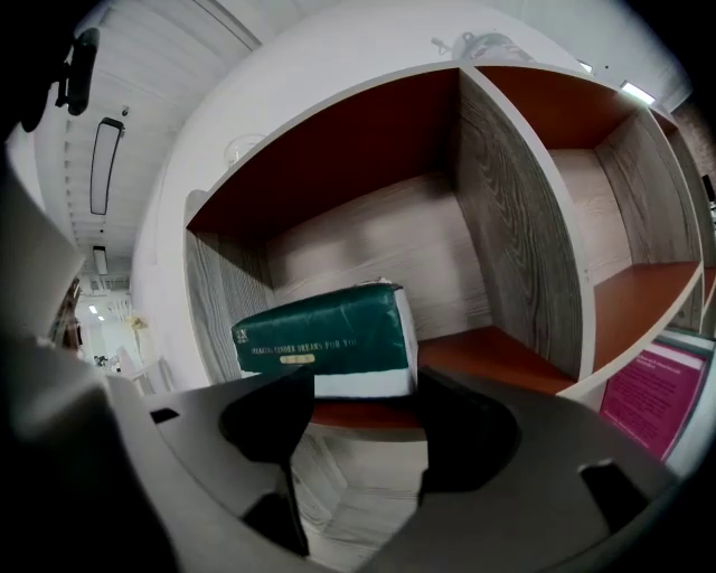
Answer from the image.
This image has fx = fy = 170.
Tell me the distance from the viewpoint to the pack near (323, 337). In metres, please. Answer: Maybe 0.101m.
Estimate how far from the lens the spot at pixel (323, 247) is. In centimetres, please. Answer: 22.9cm, roughly.
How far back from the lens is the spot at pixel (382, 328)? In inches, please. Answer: Around 3.6in.
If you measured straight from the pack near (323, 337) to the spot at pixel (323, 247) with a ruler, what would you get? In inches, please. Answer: roughly 6.1in
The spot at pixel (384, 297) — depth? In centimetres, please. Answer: Close to 9.2cm.
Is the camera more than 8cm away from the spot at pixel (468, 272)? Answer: yes
